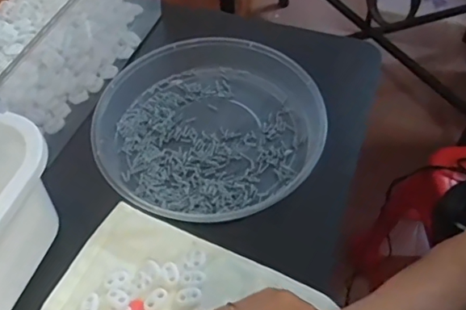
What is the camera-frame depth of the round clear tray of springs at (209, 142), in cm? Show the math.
Opposite edges: (91, 130), (328, 130)
True size parallel to the image plane ~ 25.2 cm
Size in pixels = 328 - 91 = 237 px
Focal length ~ 500 px
Distance from the camera = focal length * true size / size in pixels = 500 * 25.2 / 237 = 53.2 cm
